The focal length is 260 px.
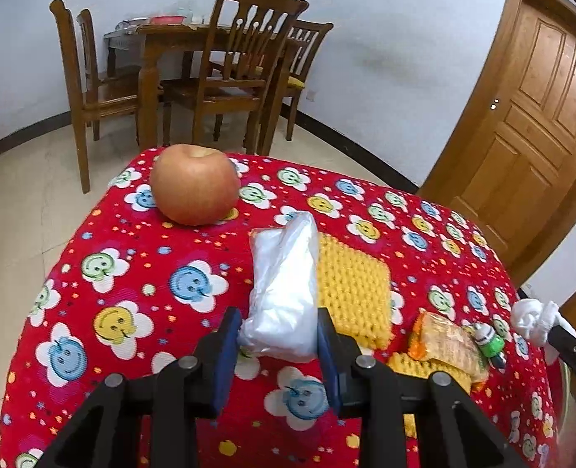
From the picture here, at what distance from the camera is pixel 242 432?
0.336ft

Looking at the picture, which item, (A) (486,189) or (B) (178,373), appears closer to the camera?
(B) (178,373)

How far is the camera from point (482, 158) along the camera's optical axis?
1290 mm

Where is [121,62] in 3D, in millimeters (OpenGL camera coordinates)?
(-1292, 1392, -1355)

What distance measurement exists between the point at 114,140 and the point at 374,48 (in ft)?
6.01

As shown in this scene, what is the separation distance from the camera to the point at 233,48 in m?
0.78

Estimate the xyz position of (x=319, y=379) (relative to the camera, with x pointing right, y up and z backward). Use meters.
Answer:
(0.019, -0.087, -0.135)

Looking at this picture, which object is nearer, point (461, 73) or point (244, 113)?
point (461, 73)

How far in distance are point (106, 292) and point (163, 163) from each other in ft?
0.33

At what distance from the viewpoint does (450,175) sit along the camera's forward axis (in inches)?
58.60

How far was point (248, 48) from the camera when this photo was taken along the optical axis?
819mm

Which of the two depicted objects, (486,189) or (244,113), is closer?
(486,189)

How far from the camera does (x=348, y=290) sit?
168 millimetres

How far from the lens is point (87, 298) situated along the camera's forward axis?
0.13 m

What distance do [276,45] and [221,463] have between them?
123.6cm

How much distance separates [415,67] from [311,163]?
972 mm

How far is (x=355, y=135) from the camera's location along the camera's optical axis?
5.739 ft

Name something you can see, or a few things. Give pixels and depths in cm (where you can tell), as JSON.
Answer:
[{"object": "wooden door", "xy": [533, 119]}, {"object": "orange snack wrapper", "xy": [444, 348], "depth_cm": 14.8}, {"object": "yellow foam net", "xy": [352, 287]}, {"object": "dining table", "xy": [167, 36]}, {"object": "crumpled clear plastic bag", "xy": [284, 289]}, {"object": "red smiley tablecloth", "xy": [126, 289], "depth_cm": 14.2}]
